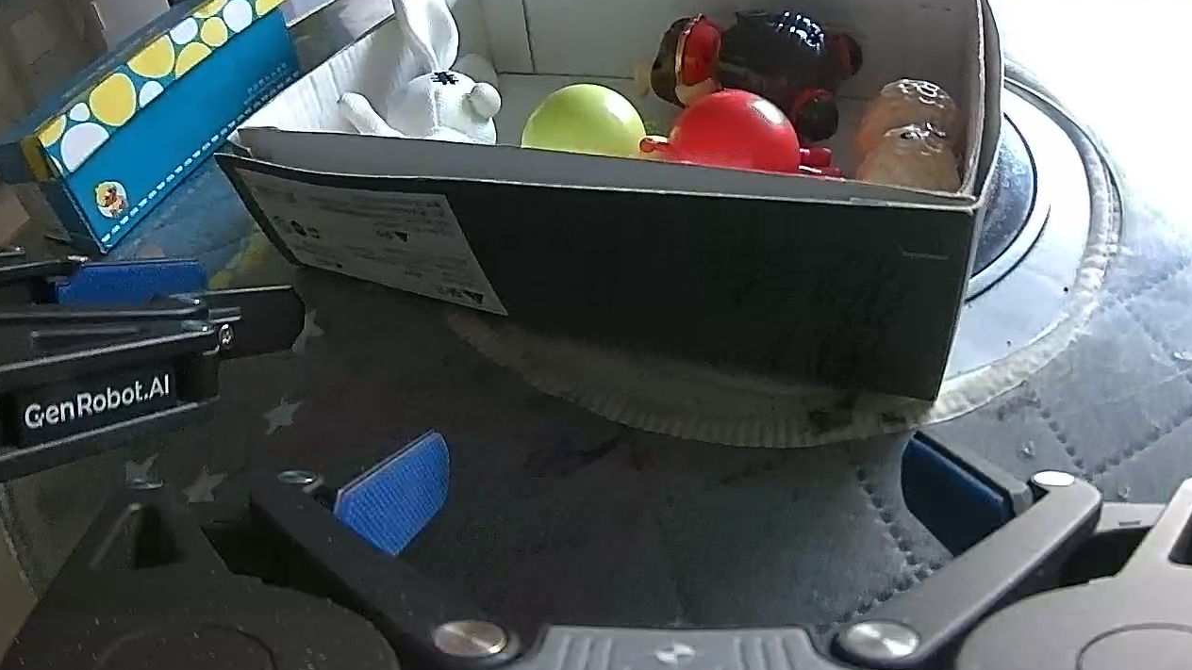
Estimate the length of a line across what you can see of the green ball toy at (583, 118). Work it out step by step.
Actual size: about 4.5 cm
Endpoints: (531, 113), (644, 124)
Size in pixels = sqrt((644 - 531)^2 + (124 - 113)^2) = 114 px
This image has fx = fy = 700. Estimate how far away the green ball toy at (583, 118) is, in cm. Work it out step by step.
Depth = focal length * actual size / size in pixels = 700 * 4.5 / 114 = 27.6 cm
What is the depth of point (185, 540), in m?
0.062
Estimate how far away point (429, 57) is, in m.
0.316
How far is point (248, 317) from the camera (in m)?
0.159
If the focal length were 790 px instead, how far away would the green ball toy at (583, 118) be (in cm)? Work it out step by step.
Depth = focal length * actual size / size in pixels = 790 * 4.5 / 114 = 31.2 cm
